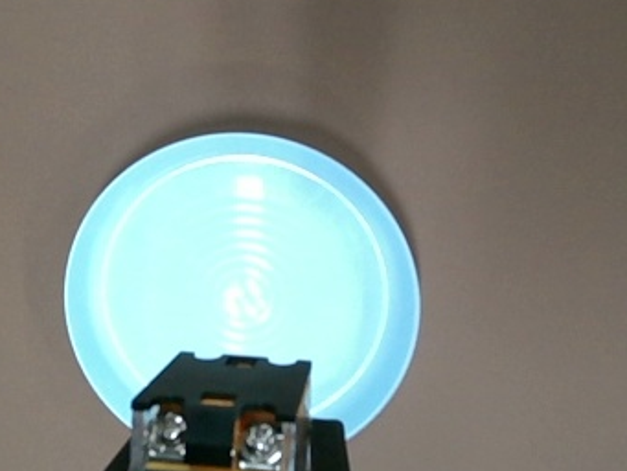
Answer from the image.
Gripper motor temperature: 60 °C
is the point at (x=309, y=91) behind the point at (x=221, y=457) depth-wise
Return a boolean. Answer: true
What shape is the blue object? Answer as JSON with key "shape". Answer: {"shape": "round"}
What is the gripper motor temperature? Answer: It's 60 °C.
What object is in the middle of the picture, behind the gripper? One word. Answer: Plate
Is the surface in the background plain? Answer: Yes, the background surface is plain.
